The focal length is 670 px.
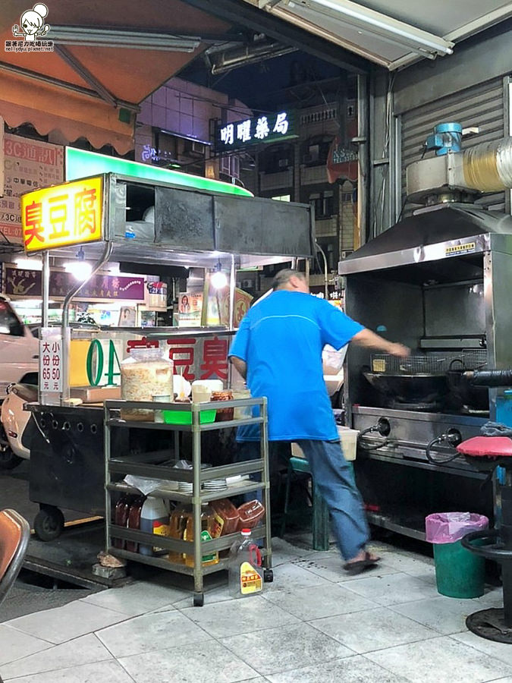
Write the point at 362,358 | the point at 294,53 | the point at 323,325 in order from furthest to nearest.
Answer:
1. the point at 294,53
2. the point at 362,358
3. the point at 323,325

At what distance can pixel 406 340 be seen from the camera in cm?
529

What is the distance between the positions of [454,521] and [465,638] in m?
0.74

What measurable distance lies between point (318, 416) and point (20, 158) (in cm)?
680

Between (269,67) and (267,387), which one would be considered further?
(269,67)

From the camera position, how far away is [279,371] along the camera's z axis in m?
4.26

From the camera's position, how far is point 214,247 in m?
5.07

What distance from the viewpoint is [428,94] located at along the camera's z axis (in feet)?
17.6

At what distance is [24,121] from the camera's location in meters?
8.16

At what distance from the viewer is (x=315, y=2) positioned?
14.3 ft

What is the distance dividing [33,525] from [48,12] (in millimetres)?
5278

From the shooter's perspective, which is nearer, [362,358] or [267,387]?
[267,387]

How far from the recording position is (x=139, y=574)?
13.5 feet

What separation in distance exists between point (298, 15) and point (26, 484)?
5920 mm

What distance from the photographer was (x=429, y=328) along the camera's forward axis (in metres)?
5.30

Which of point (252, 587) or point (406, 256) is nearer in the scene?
point (252, 587)

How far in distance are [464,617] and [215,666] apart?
1327 millimetres

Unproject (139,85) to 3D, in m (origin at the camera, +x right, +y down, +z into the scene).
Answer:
(-1.51, -3.34, 8.73)

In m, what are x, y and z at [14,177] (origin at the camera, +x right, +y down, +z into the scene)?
(-3.28, -2.23, 9.12)

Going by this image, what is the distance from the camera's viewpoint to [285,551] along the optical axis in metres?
4.55

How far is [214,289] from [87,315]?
6522 millimetres

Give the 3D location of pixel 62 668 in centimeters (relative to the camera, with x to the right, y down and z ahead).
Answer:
(-82, 139, 285)

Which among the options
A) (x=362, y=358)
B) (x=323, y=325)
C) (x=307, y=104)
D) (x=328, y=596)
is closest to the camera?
(x=328, y=596)
